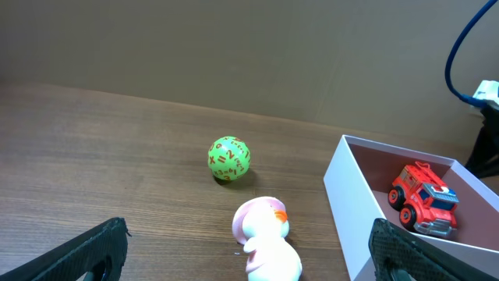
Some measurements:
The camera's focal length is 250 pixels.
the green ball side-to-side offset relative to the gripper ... left: 3.0 cm
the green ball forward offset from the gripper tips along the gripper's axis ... 23.5 cm
